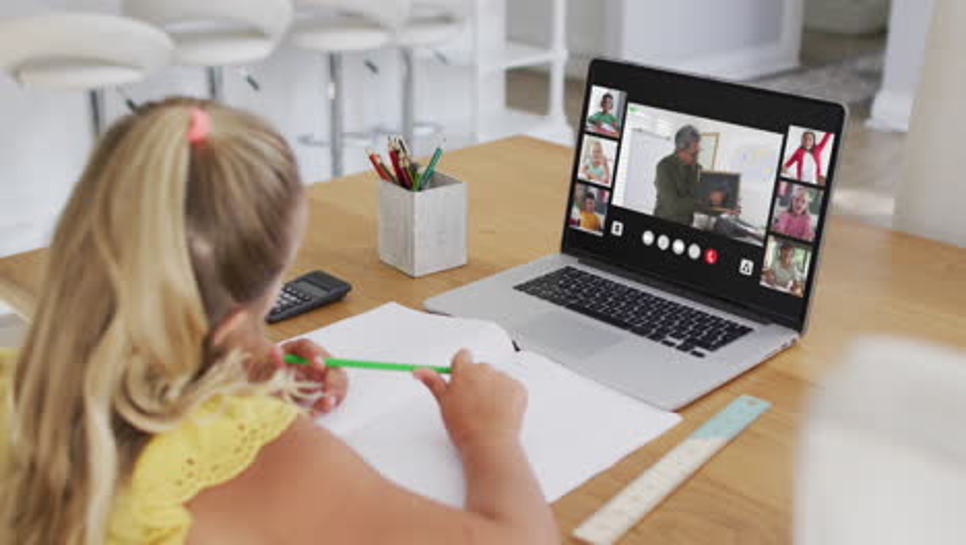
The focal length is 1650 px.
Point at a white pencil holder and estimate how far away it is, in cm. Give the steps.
Pixel: (424, 226)
Edges: (403, 271), (448, 176)
Apparent size = √((448 − 403)² + (271 − 176)²) = 105 px
Real size ≈ 12.4 cm
Depth = focal length × real size ÷ apparent size = 1650 × 12.4 ÷ 105 = 194.9 cm
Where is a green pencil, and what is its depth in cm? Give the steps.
Pixel: (366, 364)
Edges: (285, 360), (448, 370)
Apparent size = √((448 − 285)² + (370 − 360)²) = 163 px
Real size ≈ 15.9 cm
Depth = focal length × real size ÷ apparent size = 1650 × 15.9 ÷ 163 = 161.0 cm
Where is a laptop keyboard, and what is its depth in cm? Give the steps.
Pixel: (636, 310)
Edges: (517, 285), (748, 333)
Apparent size = √((748 − 517)² + (333 − 285)²) = 236 px
Real size ≈ 26.0 cm
Depth = focal length × real size ÷ apparent size = 1650 × 26.0 ÷ 236 = 181.8 cm
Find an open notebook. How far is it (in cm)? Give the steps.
Pixel: (417, 428)
Edges: (310, 337), (669, 428)
Apparent size = √((669 − 310)² + (428 − 337)²) = 370 px
Real size ≈ 36.1 cm
Depth = focal length × real size ÷ apparent size = 1650 × 36.1 ÷ 370 = 161.0 cm
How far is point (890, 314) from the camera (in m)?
1.849
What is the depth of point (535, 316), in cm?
181.3
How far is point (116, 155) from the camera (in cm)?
132.3
